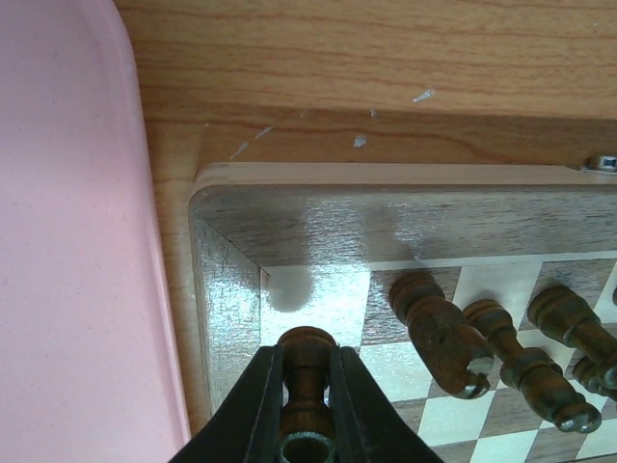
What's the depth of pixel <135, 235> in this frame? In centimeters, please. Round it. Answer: 12 centimetres.
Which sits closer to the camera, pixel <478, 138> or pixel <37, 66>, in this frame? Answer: Pixel <37, 66>.
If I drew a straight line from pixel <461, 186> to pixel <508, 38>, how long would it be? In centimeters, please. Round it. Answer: 5 centimetres.
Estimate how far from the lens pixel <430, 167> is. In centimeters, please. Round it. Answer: 12 centimetres.
